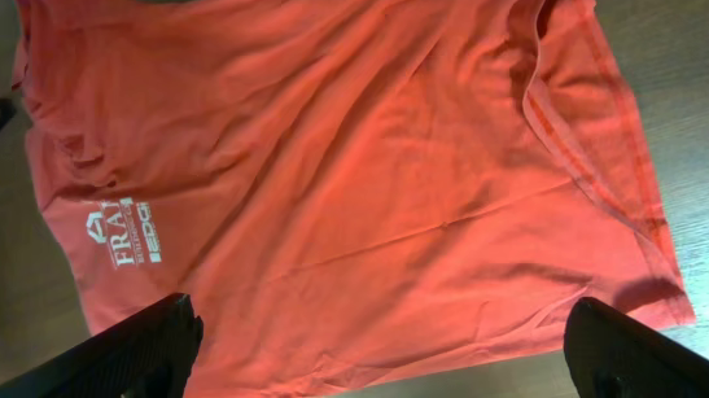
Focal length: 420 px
quick check: the orange cloth at (337, 147) left or right of the tool tip
Left.
Would the gripper still be short of the orange cloth at (337, 147) after advancing 21 inches in the direction it points? Reply YES or NO.
NO.
